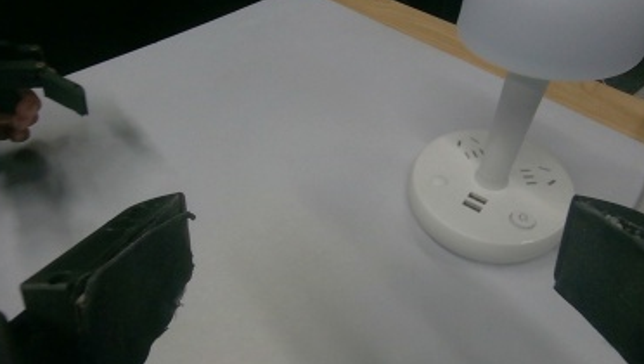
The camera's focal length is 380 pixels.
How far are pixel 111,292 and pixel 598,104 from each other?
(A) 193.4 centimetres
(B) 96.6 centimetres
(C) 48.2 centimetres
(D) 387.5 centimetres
C

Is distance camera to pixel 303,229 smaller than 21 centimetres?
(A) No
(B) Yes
A

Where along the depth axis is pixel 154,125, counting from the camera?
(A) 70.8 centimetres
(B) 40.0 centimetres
B

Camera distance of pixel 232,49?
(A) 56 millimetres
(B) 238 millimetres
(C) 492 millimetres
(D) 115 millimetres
C

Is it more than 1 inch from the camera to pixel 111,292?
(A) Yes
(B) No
A

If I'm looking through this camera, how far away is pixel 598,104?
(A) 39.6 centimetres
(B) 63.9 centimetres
A

